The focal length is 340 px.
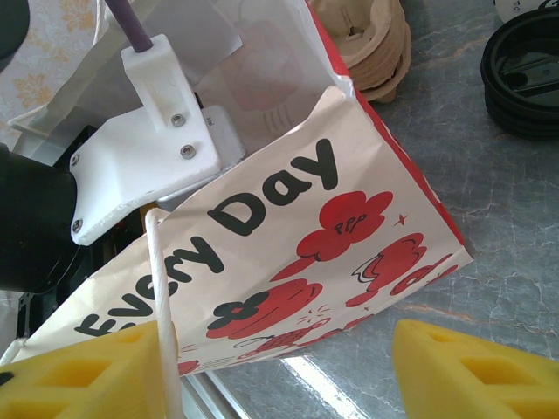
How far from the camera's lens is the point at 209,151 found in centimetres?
13.2

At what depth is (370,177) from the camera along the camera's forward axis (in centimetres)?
10.9

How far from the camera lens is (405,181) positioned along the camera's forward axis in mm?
120

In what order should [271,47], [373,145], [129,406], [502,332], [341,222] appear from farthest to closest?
[502,332]
[271,47]
[341,222]
[373,145]
[129,406]

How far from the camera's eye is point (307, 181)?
0.101 meters

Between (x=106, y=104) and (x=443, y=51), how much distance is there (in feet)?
1.085

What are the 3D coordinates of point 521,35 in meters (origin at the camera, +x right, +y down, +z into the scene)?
(0.181, -0.130, 0.257)

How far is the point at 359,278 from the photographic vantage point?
0.587 feet

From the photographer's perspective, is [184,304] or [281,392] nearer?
[184,304]

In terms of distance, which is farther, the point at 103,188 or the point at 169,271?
the point at 103,188

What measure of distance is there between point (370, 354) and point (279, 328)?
0.149 metres

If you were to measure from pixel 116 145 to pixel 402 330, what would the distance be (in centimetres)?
13.1

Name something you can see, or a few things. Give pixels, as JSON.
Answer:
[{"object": "white cord handle", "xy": [162, 297]}]

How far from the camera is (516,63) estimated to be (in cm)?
26.0

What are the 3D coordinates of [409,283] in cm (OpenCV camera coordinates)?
(8.9, 5.4, 24.0)

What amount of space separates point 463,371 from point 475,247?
25.4 cm

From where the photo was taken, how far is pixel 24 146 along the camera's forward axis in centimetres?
18.3

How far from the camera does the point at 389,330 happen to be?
0.301m
